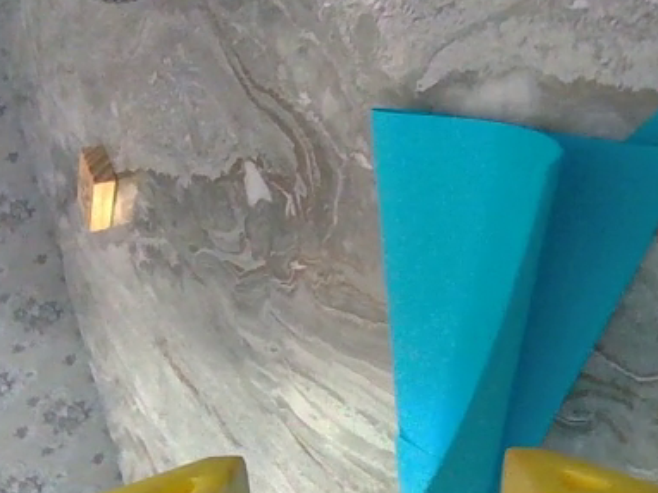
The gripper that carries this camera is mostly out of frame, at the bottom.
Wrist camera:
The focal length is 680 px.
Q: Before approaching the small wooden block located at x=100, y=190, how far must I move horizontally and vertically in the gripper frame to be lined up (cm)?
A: left 17.3 centimeters; down 8.9 centimeters
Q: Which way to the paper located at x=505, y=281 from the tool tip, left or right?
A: right
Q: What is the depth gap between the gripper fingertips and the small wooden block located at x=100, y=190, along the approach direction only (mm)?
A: 333 millimeters
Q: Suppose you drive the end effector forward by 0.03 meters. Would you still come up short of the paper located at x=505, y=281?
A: yes
